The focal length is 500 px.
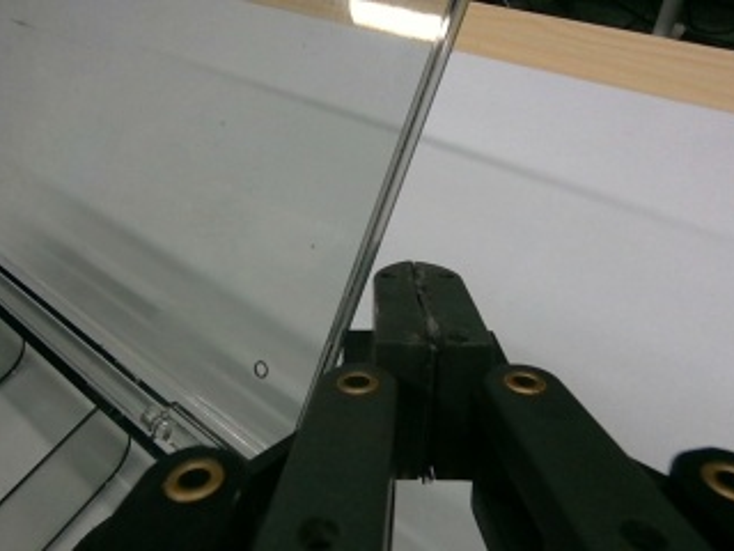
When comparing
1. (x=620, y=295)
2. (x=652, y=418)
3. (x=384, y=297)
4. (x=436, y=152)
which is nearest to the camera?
(x=384, y=297)

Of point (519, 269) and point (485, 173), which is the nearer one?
point (519, 269)

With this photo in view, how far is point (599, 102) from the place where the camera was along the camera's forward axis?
0.730 ft

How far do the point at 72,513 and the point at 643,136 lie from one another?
24.0 centimetres

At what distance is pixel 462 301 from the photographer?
3.54 inches

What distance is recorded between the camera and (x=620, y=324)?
15.3 cm

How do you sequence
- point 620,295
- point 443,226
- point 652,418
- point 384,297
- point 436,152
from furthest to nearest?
point 436,152 > point 443,226 > point 620,295 > point 652,418 > point 384,297

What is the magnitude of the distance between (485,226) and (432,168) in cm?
3.9

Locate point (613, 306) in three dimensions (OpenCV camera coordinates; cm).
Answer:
(7.8, 1.0, 15.7)

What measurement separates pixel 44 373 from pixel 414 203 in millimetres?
142

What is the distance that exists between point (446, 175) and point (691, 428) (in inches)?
4.79

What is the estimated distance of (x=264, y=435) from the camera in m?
0.14

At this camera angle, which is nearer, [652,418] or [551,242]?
[652,418]

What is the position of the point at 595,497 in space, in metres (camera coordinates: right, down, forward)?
(0.023, 0.022, 0.050)

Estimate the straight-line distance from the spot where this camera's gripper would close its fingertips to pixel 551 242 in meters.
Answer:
0.09

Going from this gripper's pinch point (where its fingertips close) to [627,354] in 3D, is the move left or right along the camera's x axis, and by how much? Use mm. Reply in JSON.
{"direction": "right", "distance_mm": 68}

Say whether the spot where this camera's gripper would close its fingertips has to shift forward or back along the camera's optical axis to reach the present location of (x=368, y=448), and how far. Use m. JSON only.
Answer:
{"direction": "back", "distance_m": 0.054}

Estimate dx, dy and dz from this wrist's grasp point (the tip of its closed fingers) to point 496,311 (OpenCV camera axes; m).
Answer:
(0.032, 0.005, 0.049)

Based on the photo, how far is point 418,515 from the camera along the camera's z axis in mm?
126

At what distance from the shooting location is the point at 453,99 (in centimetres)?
23.6

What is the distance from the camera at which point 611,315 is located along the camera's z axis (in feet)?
0.51

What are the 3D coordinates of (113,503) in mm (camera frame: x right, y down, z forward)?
(-69, 62, 135)

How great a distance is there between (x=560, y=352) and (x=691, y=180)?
9.5cm

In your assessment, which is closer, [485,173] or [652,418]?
[652,418]

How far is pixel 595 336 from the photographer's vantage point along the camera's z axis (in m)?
0.15

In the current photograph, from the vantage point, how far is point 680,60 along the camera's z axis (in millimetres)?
274

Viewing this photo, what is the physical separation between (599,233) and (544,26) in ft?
0.65
